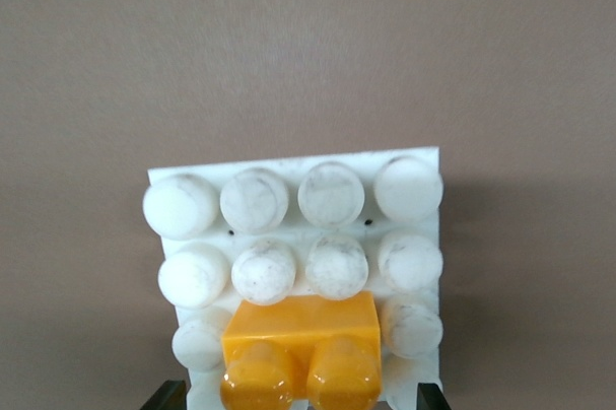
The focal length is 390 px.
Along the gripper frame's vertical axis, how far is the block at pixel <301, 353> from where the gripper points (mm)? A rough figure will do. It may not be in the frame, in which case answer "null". 19 millimeters up
